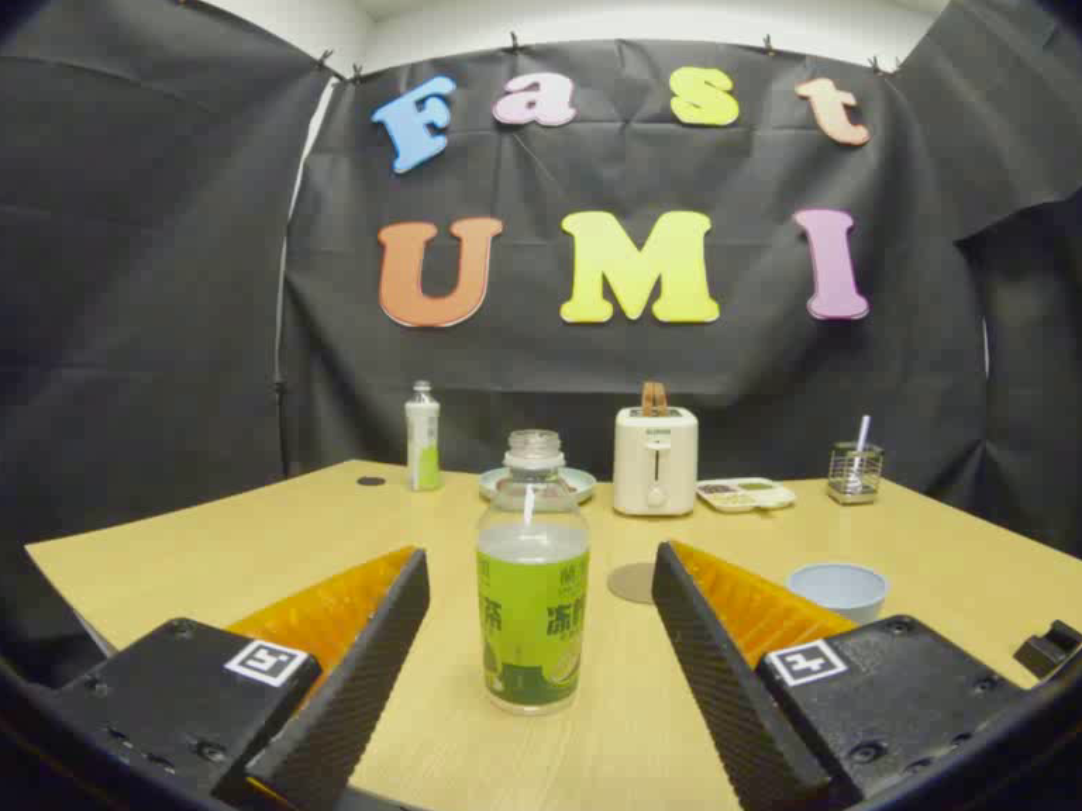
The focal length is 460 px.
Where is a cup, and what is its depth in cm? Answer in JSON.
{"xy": [836, 590], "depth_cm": 21.4}
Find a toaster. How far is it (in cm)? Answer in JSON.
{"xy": [655, 459], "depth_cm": 60.6}
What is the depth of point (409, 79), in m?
1.019
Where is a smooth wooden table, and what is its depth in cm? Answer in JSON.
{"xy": [197, 556], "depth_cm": 32.5}
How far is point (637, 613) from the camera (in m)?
0.328
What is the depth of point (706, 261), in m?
0.903
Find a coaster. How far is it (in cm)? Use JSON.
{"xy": [631, 582], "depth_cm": 39.0}
